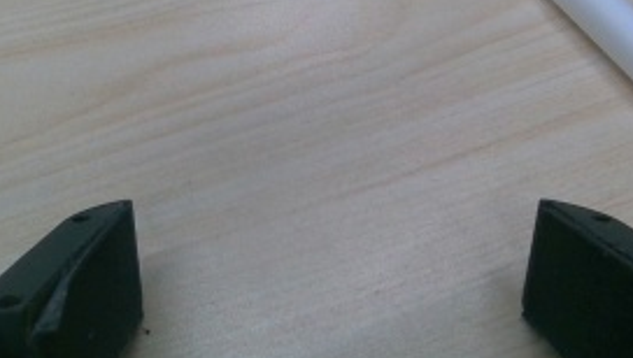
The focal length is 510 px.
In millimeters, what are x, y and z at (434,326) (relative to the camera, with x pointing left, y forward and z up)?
(-24, 106, -31)

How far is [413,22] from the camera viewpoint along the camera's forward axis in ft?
0.50

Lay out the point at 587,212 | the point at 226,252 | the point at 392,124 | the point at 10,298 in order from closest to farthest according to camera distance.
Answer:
the point at 10,298
the point at 587,212
the point at 226,252
the point at 392,124

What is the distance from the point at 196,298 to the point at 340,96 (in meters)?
0.07

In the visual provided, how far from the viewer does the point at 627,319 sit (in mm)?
73

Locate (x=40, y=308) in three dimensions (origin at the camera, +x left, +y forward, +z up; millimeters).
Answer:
(33, 58, -16)

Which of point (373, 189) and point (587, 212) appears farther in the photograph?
point (373, 189)

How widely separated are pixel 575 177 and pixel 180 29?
113 millimetres

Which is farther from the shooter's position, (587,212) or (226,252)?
(226,252)

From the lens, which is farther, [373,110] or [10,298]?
[373,110]

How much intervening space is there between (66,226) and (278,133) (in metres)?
0.06

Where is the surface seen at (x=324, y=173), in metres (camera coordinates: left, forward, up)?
(-0.002, 0.124, 0.001)

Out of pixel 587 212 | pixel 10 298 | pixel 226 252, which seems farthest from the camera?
pixel 226 252

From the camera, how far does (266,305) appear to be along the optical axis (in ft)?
0.35

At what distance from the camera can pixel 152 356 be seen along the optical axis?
99 mm

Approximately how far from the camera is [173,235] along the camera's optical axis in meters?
0.11

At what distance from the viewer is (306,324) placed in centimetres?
10.4

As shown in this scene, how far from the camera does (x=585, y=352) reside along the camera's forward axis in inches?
3.21

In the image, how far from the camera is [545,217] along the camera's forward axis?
9.1 centimetres

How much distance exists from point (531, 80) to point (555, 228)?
0.223ft

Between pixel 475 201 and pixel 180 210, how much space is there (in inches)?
2.75

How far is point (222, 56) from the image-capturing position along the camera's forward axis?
0.14m

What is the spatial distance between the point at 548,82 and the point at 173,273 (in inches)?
4.37
